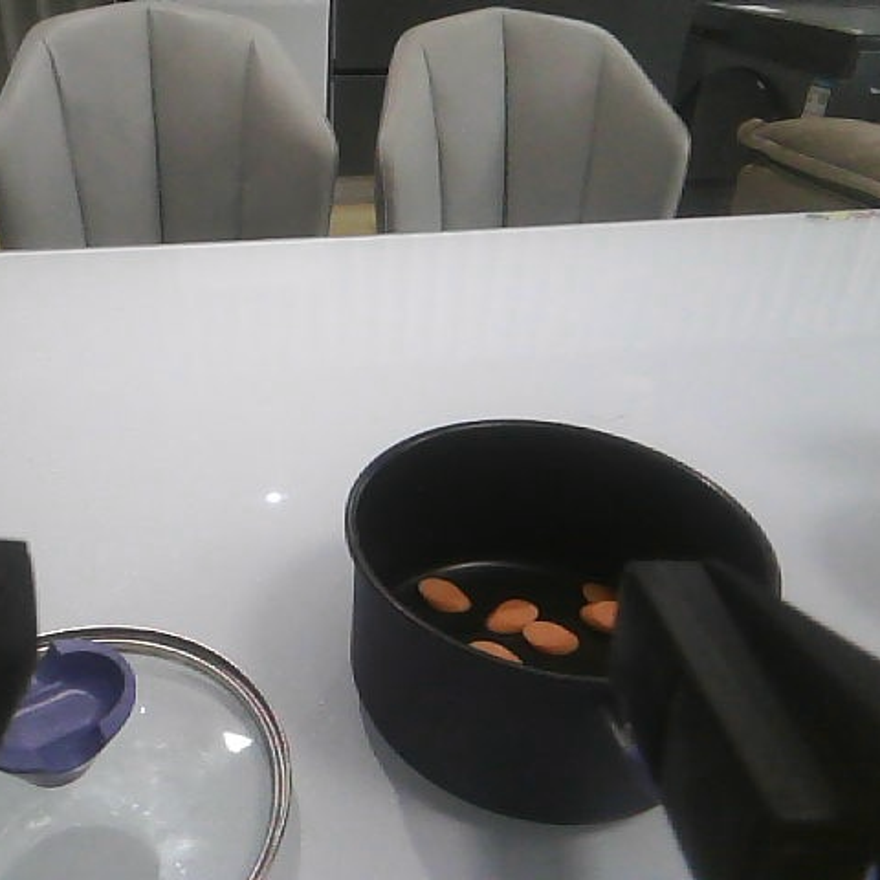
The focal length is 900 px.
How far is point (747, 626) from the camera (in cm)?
8.9
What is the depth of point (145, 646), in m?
0.415
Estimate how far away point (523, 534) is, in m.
0.466
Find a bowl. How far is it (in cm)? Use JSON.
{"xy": [532, 512], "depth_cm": 45.8}
